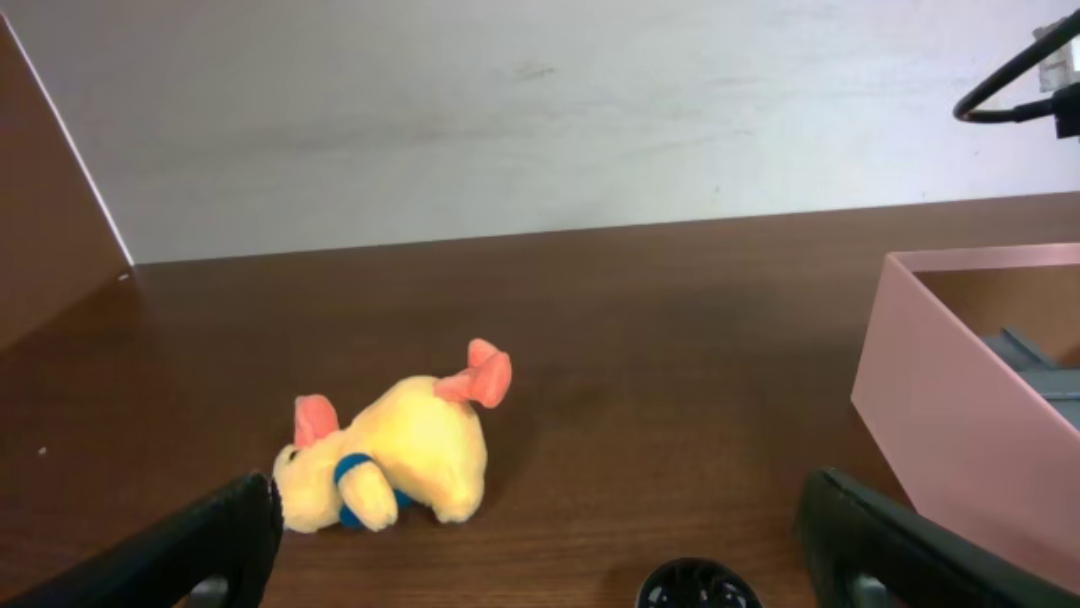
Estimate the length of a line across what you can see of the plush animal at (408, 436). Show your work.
Physical size: about 11.6 cm
Opposite edges: (283, 449), (479, 429)
Apparent size = sqrt((479 - 283)^2 + (449 - 429)^2) = 197 px
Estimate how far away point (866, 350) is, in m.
0.32
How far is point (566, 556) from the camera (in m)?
0.27
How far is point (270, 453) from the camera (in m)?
0.36
